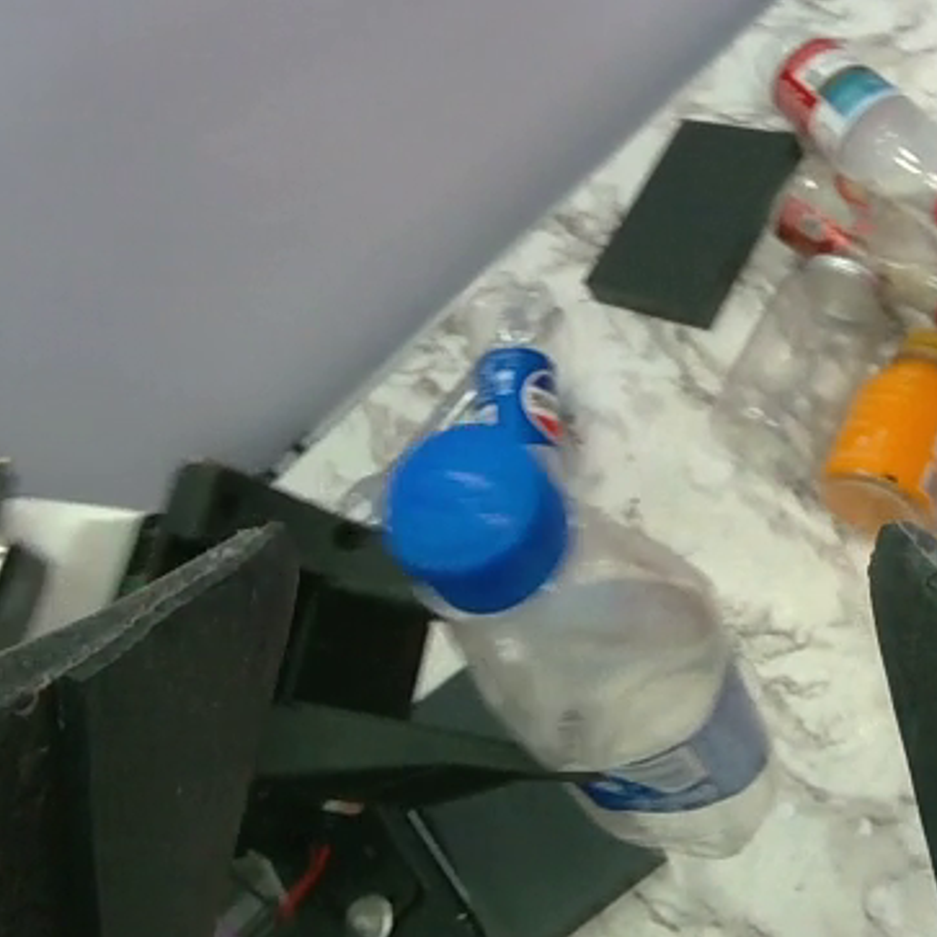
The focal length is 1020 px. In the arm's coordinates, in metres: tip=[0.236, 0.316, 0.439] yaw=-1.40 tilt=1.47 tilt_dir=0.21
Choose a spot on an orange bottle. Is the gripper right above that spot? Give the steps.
Orange bottle: at (899, 437)
Going straight down, the gripper lands at: (915, 926)
Gap right in the image ~ 0.036 m
Gap up in the image ~ 0.226 m
Image right, in the arm's axes = (cos(yaw), sin(yaw)) = (cos(-1.40), sin(-1.40)) = (0.170, -0.985)
Image up, in the arm's axes = (-sin(yaw), cos(yaw)) = (0.985, 0.170)
Move = gap right * image right + gap up * image up = 0.036 * (0.170, -0.985) + 0.226 * (0.985, 0.170) = (0.229, 0.003) m
New position = tip + move = (0.236, 0.316) + (0.229, 0.003) = (0.465, 0.319) m
Length of the move = sqrt(0.229**2 + 0.003**2) = 0.229 m
Lined up (within 0.02 m)? 0.229 >= 0.02, so no
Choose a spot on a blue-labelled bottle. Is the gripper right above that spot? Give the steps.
Blue-labelled bottle: at (589, 631)
Going straight down, the gripper lands at: (915, 926)
Gap right in the image ~ -0.016 m
Gap up in the image ~ 0.007 m
Image right, in the arm's axes = (cos(yaw), sin(yaw)) = (cos(-1.40), sin(-1.40)) = (0.170, -0.985)
Image up, in the arm's axes = (-sin(yaw), cos(yaw)) = (0.985, 0.170)
Move = gap right * image right + gap up * image up = -0.016 * (0.170, -0.985) + 0.007 * (0.985, 0.170) = (0.004, 0.017) m
New position = tip + move = (0.236, 0.316) + (0.004, 0.017) = (0.240, 0.333) m
Length of the move = sqrt(0.004**2 + 0.017**2) = 0.017 m
Lined up (within 0.02 m)? 0.017 < 0.02, so yes
